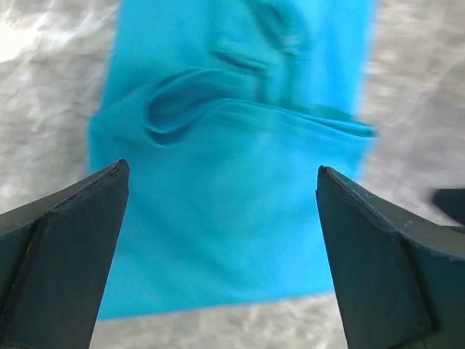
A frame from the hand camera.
1. Give me the fingertip distance to the teal t-shirt at (242, 45). No need to be exact.
5 inches
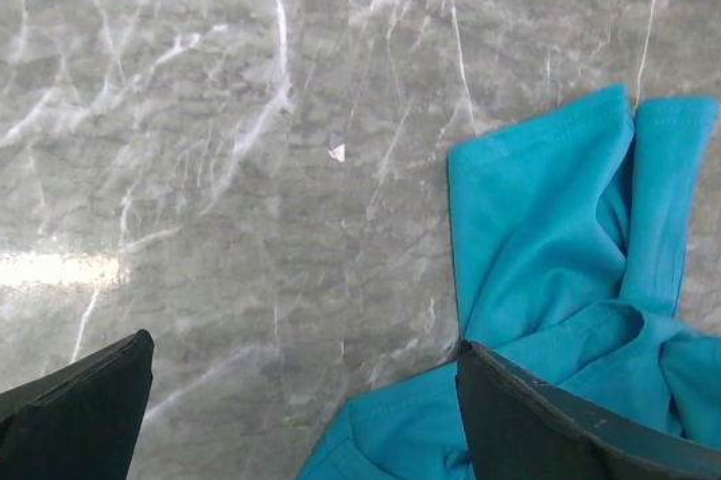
2. Give me the fingertip distance to the teal t-shirt at (570, 201). No need to be exact.
8 inches
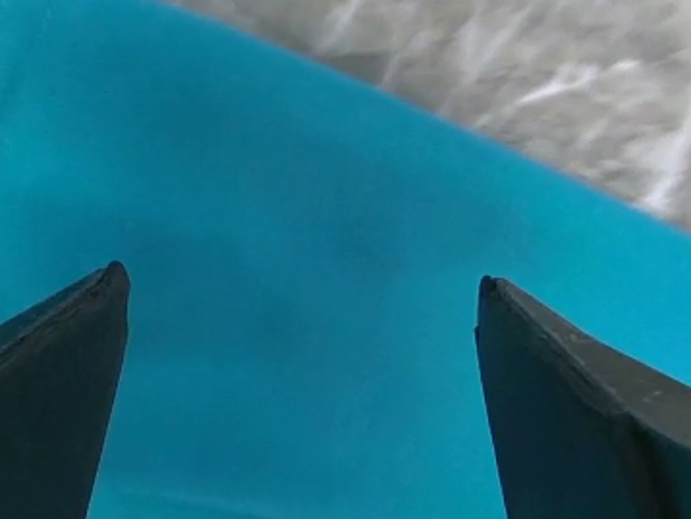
3. Give me the fingertip distance to the cloth at (298, 498). No need to be exact.
4 inches
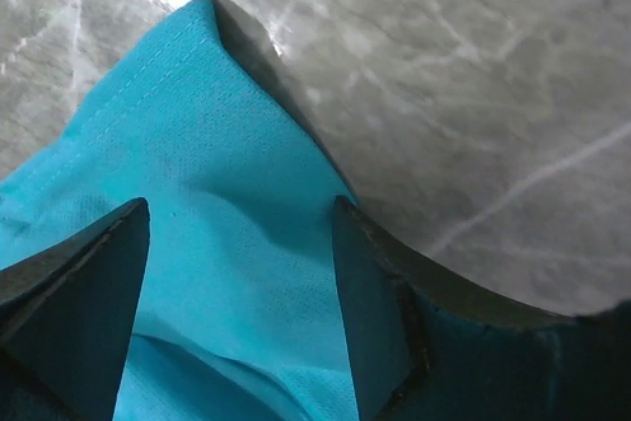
4. Give me the fingertip distance to the cloth at (237, 365). No need to be exact.
3 inches
